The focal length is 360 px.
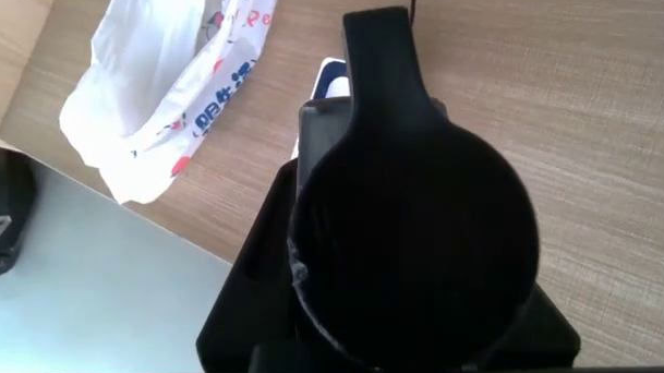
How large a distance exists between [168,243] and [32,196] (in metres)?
0.77

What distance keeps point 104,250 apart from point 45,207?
0.43 meters

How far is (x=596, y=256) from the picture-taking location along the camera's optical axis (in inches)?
11.05

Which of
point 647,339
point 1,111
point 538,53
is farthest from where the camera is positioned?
point 1,111

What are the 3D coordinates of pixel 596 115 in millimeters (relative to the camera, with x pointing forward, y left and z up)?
(303, -226, 61)

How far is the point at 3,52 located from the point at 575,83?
2.555 feet

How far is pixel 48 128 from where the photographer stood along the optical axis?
52.6cm

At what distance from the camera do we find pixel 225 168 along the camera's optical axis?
410 millimetres

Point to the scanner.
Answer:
(323, 86)

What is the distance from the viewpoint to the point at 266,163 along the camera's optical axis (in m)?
0.39

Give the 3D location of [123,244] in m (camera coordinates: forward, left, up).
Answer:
(1.377, 0.819, -0.229)

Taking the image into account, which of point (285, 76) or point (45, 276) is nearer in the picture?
point (285, 76)

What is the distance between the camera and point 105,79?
435mm

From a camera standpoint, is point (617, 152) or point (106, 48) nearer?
point (617, 152)

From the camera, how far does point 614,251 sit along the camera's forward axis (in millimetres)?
278

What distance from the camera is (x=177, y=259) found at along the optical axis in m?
1.29

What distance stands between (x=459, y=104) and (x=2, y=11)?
2.226ft

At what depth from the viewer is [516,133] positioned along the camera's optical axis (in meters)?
0.32

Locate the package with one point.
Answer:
[144, 113]
